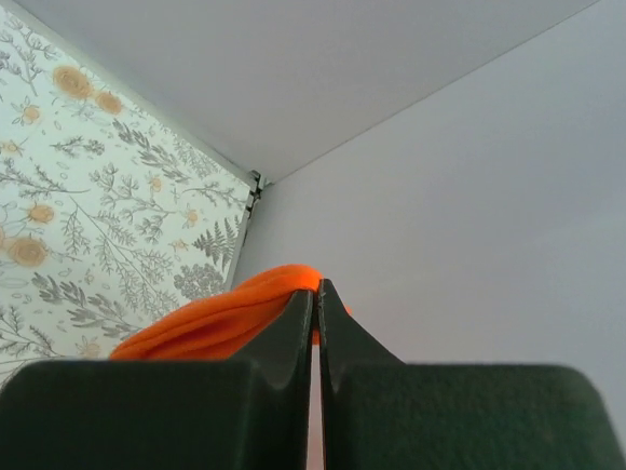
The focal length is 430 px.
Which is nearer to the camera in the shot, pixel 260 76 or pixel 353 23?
pixel 353 23

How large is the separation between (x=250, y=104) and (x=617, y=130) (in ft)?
1.312

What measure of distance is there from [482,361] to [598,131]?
20.7cm

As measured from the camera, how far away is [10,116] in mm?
403

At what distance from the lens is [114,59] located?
511mm

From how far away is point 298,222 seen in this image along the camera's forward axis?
568 millimetres

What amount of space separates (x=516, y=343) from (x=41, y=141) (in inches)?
18.19

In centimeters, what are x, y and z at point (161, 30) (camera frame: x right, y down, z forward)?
(-17.1, -23.1, 47.8)

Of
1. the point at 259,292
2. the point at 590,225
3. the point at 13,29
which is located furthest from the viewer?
the point at 13,29

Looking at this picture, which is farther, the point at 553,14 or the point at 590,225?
the point at 553,14

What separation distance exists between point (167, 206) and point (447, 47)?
0.365 meters

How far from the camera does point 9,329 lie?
13.70 inches

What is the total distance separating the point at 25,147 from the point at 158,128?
0.159 meters

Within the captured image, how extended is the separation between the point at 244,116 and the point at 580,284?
43.6cm

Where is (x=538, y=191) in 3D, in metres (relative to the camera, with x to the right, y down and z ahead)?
(0.186, -0.036, 0.345)

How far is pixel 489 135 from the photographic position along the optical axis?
1.353ft

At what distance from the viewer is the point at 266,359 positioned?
8.1 cm

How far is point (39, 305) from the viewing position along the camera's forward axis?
0.370 metres

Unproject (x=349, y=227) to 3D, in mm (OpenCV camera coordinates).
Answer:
(42, -9, 489)

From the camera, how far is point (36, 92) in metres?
0.430

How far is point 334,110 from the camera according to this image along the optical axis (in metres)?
0.544

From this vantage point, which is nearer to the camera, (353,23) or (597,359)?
(597,359)

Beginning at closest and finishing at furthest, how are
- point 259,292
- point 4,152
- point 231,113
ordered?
1. point 259,292
2. point 4,152
3. point 231,113
